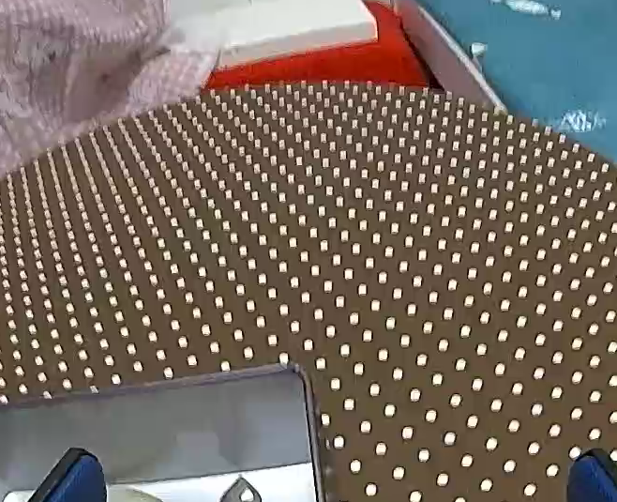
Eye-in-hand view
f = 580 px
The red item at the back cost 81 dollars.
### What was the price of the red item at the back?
The red item at the back cost 81 dollars.

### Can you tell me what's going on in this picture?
A gripper with blue tips hovers over a brown surface covered in pale dots, with an open grey container in front and pink checked cloth, a red item and teal patterned fabric behind.

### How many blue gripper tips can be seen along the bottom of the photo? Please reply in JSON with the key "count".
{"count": 2}

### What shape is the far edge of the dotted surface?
Curved, like an arc

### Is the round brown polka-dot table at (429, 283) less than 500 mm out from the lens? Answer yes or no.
yes

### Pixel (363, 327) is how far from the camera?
approx. 251 mm

